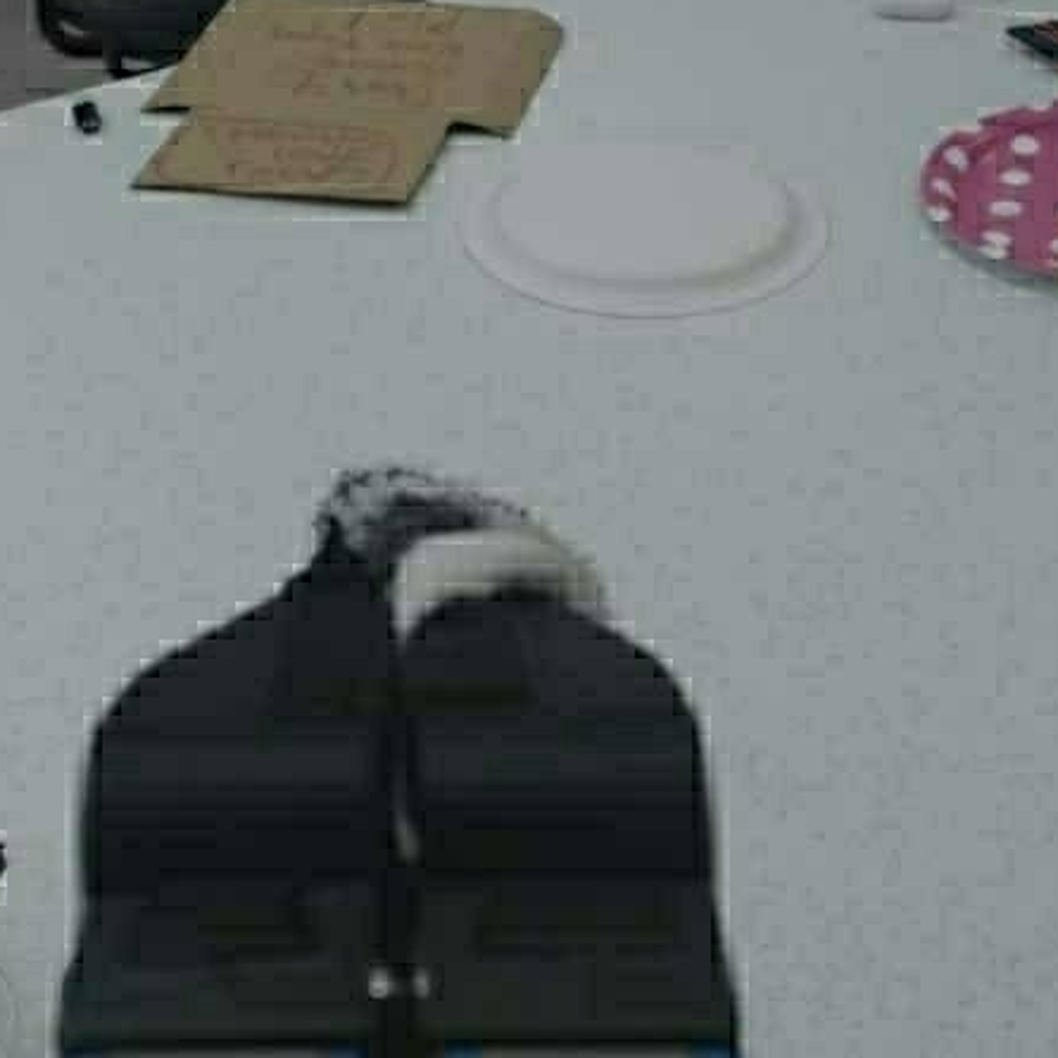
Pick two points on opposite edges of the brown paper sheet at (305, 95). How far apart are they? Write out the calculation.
Physical span: about 25.4 cm
Opposite edges: (161, 86), (524, 110)
Apparent span = sqrt((524 - 161)^2 + (110 - 86)^2) = 364 px
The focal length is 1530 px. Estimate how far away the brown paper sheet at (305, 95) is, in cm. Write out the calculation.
Distance from the camera = focal length * physical span / apparent span = 1530 * 25.4 / 364 = 106.8 cm
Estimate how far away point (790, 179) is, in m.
0.91
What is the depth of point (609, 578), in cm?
64.4
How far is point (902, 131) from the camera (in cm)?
95.9
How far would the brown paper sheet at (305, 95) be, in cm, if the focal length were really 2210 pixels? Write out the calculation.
Distance from the camera = focal length * physical span / apparent span = 2210 * 25.4 / 364 = 154.2 cm
